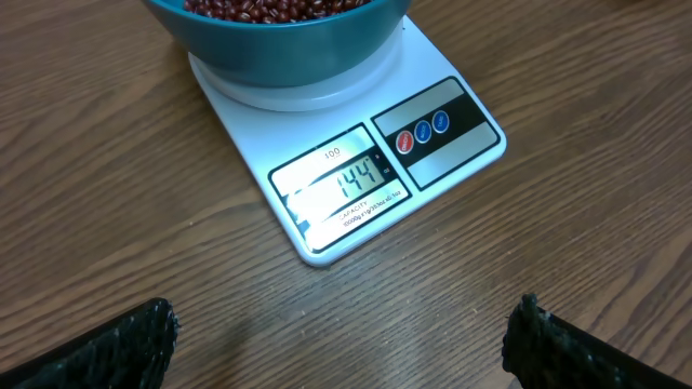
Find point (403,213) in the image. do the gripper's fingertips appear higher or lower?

Lower

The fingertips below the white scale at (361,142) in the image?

Yes

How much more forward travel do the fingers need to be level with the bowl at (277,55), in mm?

Roughly 99 millimetres

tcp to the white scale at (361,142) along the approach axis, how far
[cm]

Roughly 13.7 centimetres

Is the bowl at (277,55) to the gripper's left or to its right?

Left

